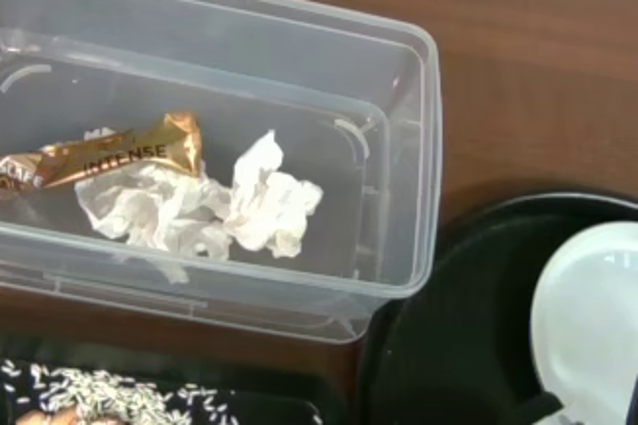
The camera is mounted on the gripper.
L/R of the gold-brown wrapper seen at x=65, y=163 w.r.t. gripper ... left
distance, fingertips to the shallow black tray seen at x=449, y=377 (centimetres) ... 34.9
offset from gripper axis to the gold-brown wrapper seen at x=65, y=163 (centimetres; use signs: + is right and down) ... -16.7, 10.0
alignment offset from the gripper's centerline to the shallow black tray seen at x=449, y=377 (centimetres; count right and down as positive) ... 8.1, 23.2
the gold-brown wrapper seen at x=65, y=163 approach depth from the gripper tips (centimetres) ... 29.8
